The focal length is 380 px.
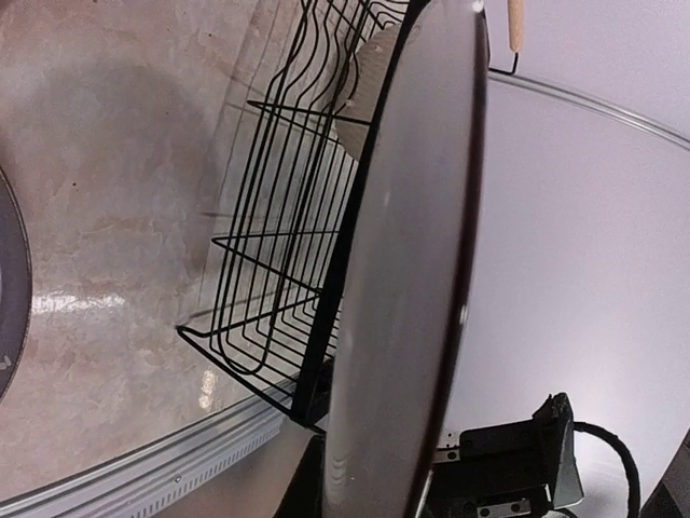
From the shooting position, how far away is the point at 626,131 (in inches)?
27.64

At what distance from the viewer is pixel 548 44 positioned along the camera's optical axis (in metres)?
0.595

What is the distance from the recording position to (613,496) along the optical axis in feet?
2.238

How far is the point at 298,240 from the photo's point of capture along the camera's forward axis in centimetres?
48.2

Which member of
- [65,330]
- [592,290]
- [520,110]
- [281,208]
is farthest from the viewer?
[520,110]

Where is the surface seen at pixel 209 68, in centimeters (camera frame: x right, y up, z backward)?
(-10.7, 15.0, -26.0)

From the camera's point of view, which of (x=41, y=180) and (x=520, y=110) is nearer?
(x=41, y=180)

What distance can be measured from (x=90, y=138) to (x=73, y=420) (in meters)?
0.222

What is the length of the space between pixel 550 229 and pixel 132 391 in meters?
0.837

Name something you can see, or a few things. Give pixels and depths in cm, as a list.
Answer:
- rack [280,248]: 45.6 cm
- plate [410,270]: 6.0 cm

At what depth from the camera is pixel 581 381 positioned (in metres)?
0.738

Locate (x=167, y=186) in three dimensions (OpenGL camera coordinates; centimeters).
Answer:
(-13.9, 5.7, -27.0)

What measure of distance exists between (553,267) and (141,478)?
0.853 meters

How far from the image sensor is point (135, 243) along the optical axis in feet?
0.850

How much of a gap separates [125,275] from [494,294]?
0.761 metres

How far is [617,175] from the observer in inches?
28.18

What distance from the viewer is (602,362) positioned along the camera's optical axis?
0.721m

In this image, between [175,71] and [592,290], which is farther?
[592,290]
